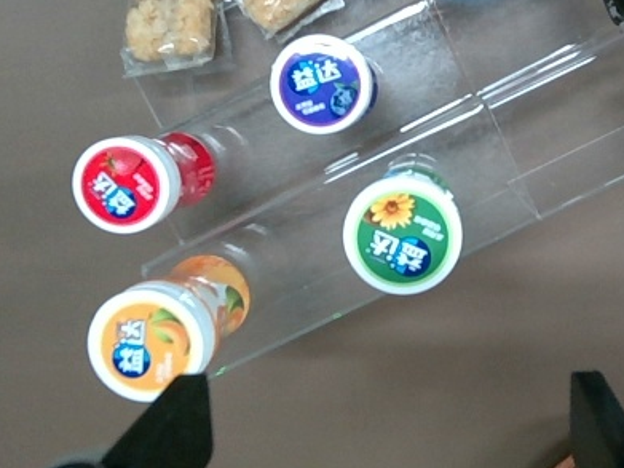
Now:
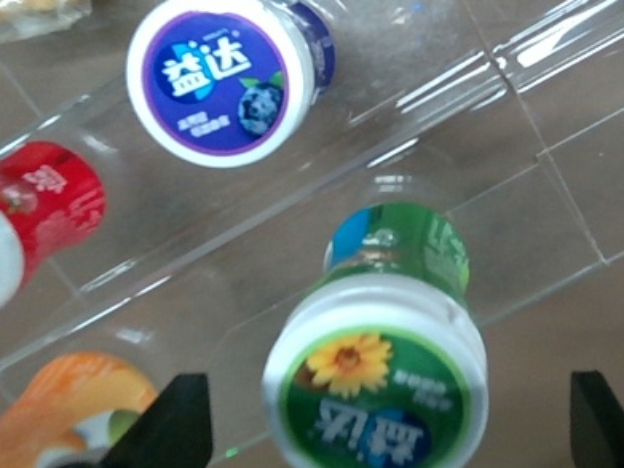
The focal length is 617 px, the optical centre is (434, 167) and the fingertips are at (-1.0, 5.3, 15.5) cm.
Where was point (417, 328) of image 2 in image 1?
[428, 193]
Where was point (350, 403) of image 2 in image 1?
[390, 233]
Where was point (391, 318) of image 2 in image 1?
[415, 187]
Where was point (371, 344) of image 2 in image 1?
[404, 199]
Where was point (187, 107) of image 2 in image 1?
[302, 97]
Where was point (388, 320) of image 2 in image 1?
[414, 187]
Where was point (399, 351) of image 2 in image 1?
[418, 204]
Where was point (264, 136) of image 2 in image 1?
[343, 116]
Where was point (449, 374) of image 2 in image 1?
[442, 219]
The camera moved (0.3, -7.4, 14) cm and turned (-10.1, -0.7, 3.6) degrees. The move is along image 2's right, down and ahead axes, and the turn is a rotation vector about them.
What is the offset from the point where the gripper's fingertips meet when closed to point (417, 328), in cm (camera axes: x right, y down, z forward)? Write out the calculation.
Match in image 1: (428, 193)
Lens distortion: small
Without the rotation = (428, 193) rotated by (10.1, 0.7, -3.6) degrees = (434, 84)
Disparity in y = 84 - 328 = -244 px
Pixels from centre = 84 - 167 = -83 px
Depth = (focal length × move down - pixels from centre × move ahead) / disparity = (617 × (-7.4) - (-83) × 14) / (-244) = (-4565.8 - (-1162)) / (-244) = -3403.8 / (-244) = 14.0 cm
Right of the camera = (x - centre x) × depth / focal length = (417 - 434) × 14.0 / 617 = -0.4 cm
Down from the camera = (y - centre y) × depth / focal length = (328 - 167) × 14.0 / 617 = 3.7 cm
From the fingertips = (right, down, depth) - fingertips = (-0.4, 3.7, 14.0) - (-1.0, 5.3, 15.5) = (0.6, -1.6, -1.5) cm
Would closing now pinch that exact spot? no
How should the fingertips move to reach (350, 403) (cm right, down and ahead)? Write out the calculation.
Match in image 1: (390, 233)
Lens distortion: small
Without the rotation = (390, 233) rotated by (10.1, 0.7, -3.6) degrees = (399, 126)
Disparity in y = 126 - 403 = -277 px
Pixels from centre = 126 - 167 = -41 px
Depth = (focal length × move down - pixels from centre × move ahead) / disparity = (617 × (-7.4) - (-41) × 14) / (-277) = (-4565.8 - (-574)) / (-277) = -3991.8 / (-277) = 14.4 cm
Right of the camera = (x - centre x) × depth / focal length = (350 - 434) × 14.4 / 617 = -2.0 cm
Down from the camera = (y - centre y) × depth / focal length = (403 - 167) × 14.4 / 617 = 5.5 cm
From the fingertips = (right, down, depth) - fingertips = (-2.0, 5.5, 14.4) - (-1.0, 5.3, 15.5) = (-1.0, 0.2, -1.1) cm
Would closing now pinch that exact spot? yes
